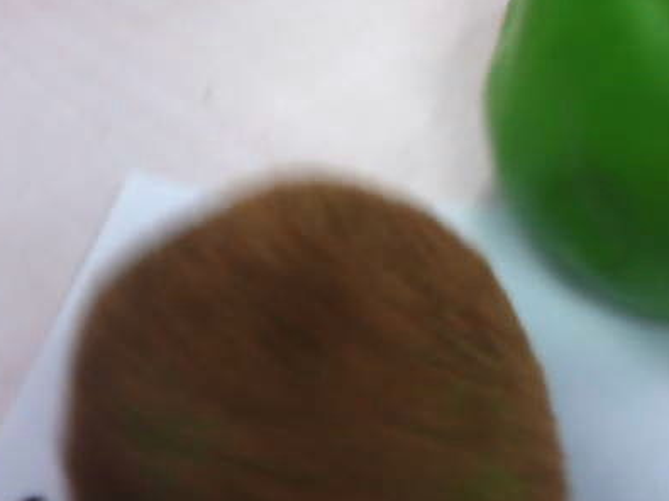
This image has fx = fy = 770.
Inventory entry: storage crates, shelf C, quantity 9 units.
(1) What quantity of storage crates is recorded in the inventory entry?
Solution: The recorded quantity of storage crates is 9 units.
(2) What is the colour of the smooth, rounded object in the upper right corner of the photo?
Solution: Bright green
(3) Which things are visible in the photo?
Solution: The photo shows a fuzzy rounded object, a smooth rounded object in the upper right corner, and a pale sheet on a light surface.
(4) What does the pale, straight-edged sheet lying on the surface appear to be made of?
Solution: The sheet appears to be made of paper.
(5) How much more depth does the spot at pixel 22,149 have than the kiwi at 314,403 (centimetres)?
Solution: Approximately 6.4 cm
